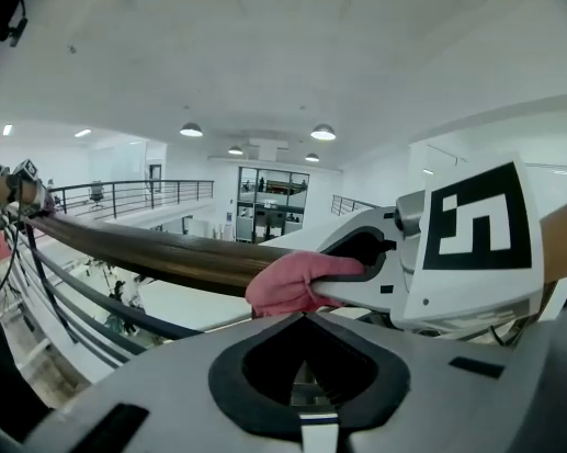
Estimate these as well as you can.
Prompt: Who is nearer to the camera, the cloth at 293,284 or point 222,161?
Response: Of the two, the cloth at 293,284 and point 222,161, the one nearest the camera is the cloth at 293,284.

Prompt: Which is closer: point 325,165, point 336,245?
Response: From the camera's viewpoint, the closer of point 325,165 and point 336,245 is point 336,245.

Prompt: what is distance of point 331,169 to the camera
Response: Seen from the camera, point 331,169 lies at a depth of 7.19 m.

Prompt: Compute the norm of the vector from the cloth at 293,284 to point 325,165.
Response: Measured in 3D, the distance from the cloth at 293,284 to point 325,165 is 7.79 m.

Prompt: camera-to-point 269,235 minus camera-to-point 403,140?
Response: Relative to point 403,140, point 269,235 is further back by 6.45 m.

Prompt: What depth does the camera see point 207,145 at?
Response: In camera coordinates, point 207,145 has a depth of 6.72 m.

